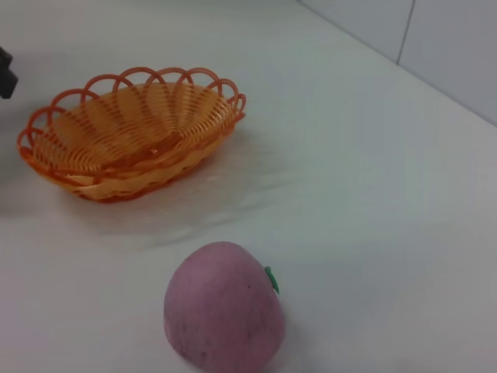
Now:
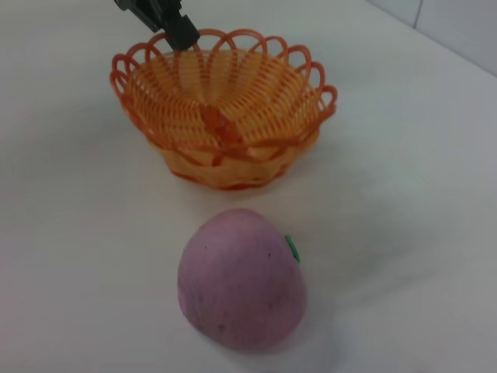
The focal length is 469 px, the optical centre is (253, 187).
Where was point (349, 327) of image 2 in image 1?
[325, 355]
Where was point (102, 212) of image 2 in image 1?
[94, 242]
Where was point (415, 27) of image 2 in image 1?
[397, 63]
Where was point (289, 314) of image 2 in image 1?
[267, 342]
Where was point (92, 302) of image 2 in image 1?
[82, 330]
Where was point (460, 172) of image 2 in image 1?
[435, 205]
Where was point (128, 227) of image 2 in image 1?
[118, 256]
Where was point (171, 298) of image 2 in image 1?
[157, 325]
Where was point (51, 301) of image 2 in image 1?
[43, 329]
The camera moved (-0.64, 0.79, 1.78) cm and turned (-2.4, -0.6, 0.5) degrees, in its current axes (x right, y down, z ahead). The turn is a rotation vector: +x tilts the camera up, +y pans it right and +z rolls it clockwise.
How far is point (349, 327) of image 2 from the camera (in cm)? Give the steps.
In image 1: (325, 355)
Lens distortion: small
Without the rotation = (325, 355) rotated by (2.4, 0.6, -0.5) degrees = (330, 333)
Disparity in x = 330 - 349 = -19 px
Pixels from centre = 330 - 253 = 77 px
Depth = (focal length · move right - pixels from centre · move ahead) / disparity = (469 · (-0.64) - 77 · 1.78) / (-19) = (-300.16 - 137.06) / (-19) = -437.22 / (-19) = 23.0 cm
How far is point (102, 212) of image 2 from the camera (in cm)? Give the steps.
In image 1: (94, 242)
Lens distortion: small
Without the rotation = (94, 242) rotated by (2.4, 0.6, -0.5) degrees = (100, 223)
Disparity in y = 223 - 212 = 11 px
Pixels from centre = 223 - 187 = 36 px
Depth = (focal length · move down - pixels from centre · move ahead) / disparity = (469 · 0.79 - 36 · 1.78) / 11 = (370.51 - 64.08) / 11 = 306.43 / 11 = 27.9 cm
